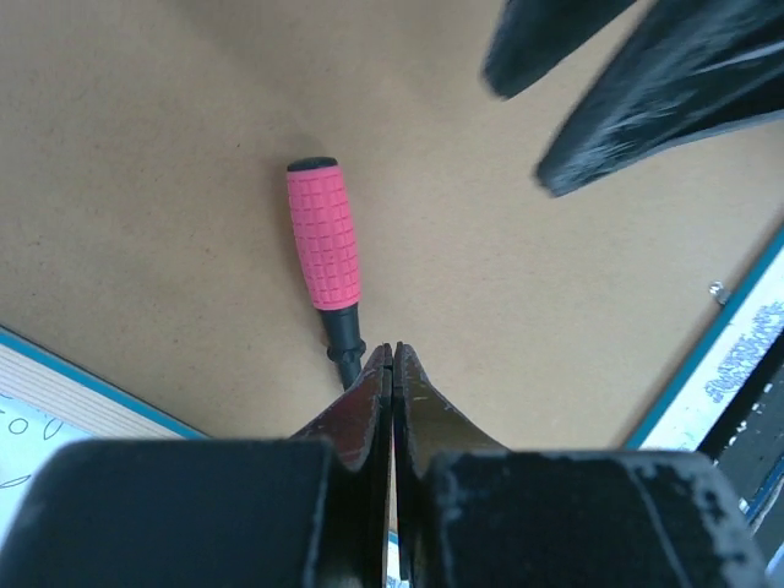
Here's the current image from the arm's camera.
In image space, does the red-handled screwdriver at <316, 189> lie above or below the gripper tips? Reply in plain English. The red-handled screwdriver at <316, 189> appears above the gripper tips in the photo.
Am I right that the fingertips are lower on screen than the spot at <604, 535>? No.
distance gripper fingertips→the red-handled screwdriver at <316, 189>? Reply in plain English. The red-handled screwdriver at <316, 189> lies roughly 6.6 cm from the fingertips.
